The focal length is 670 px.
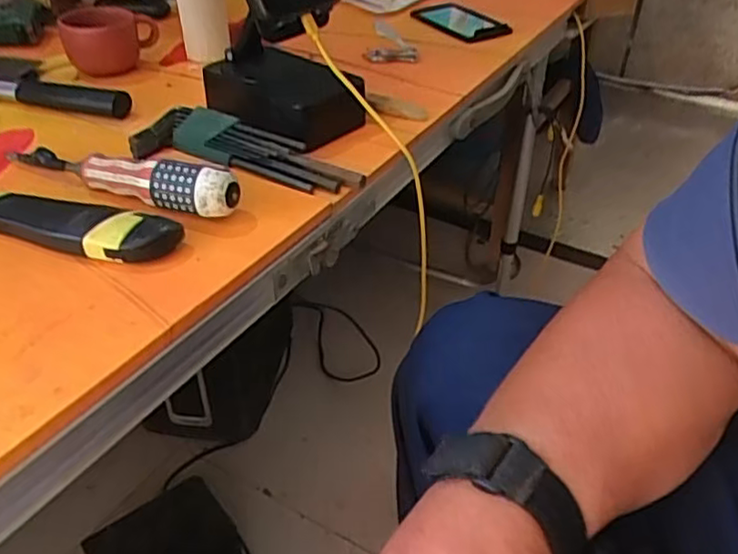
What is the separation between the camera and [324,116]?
0.51m

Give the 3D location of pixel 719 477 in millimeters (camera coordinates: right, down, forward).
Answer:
(175, 100, 331)

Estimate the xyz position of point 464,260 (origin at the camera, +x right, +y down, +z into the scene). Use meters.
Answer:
(0.183, -0.032, 1.275)

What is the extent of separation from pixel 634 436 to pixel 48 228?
12.99 inches

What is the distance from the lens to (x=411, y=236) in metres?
1.42

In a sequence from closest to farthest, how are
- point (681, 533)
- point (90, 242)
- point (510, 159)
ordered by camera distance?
point (681, 533) → point (90, 242) → point (510, 159)

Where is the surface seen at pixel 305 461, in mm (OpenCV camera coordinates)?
(-92, 267, 970)

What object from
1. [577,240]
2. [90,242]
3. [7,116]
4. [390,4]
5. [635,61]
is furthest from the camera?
[635,61]

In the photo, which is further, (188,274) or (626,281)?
(188,274)

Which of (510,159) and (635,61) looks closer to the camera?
(510,159)

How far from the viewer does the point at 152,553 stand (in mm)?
716

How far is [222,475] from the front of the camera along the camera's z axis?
92.3cm

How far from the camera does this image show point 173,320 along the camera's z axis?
13.85 inches

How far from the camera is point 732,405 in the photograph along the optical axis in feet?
1.02

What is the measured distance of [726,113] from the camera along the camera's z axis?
161.4cm

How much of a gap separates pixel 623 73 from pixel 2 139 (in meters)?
1.49

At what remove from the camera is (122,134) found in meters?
0.52

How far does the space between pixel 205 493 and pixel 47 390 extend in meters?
0.50

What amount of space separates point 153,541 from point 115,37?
20.04 inches

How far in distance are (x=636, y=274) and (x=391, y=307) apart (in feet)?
2.69

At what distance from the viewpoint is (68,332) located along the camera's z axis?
0.34 m

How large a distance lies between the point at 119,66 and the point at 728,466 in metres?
0.57

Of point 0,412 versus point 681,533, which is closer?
point 0,412
